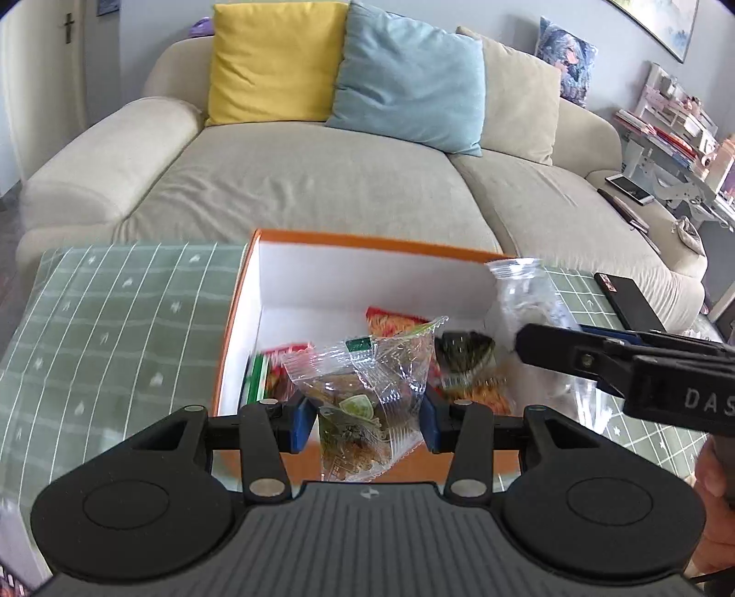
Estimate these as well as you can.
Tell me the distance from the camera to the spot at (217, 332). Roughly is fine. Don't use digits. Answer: thirty-six centimetres
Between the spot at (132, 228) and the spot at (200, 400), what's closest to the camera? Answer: the spot at (200, 400)
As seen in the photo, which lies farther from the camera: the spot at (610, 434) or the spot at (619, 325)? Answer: the spot at (619, 325)
